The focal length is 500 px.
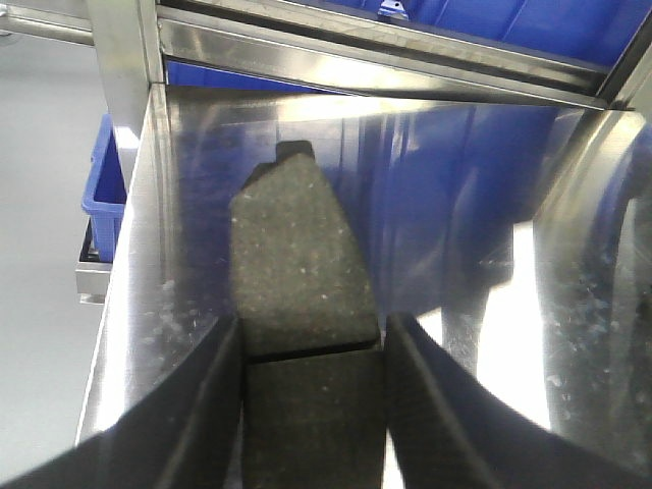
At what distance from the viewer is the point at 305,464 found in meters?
0.109

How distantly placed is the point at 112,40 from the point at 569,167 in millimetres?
501

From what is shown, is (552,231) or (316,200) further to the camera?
(552,231)

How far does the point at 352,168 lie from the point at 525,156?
0.206 m

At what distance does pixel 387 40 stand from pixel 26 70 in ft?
5.657

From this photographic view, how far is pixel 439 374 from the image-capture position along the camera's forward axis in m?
0.085

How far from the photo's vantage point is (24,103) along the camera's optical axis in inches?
68.00

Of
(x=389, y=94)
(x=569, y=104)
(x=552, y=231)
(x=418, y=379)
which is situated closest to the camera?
(x=418, y=379)

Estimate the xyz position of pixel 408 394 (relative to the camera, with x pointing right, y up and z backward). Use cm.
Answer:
(1.7, -3.2, -9.3)

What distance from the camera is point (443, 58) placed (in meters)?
0.624

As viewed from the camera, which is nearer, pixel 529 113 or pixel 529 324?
pixel 529 324

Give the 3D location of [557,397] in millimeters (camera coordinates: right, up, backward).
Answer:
(173, -125, -361)

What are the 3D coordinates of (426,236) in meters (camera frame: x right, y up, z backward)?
(0.101, -0.013, -0.453)

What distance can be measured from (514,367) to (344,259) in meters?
0.309

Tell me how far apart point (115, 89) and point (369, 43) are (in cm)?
29.2

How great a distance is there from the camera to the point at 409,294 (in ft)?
1.323

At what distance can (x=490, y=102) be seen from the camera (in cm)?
64.6

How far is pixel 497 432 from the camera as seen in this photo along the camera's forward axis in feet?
0.224

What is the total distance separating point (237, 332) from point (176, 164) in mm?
387

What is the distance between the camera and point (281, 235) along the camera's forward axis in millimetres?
119

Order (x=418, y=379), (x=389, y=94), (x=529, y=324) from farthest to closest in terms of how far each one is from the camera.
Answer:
(x=389, y=94) → (x=529, y=324) → (x=418, y=379)

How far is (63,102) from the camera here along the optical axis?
1.766m
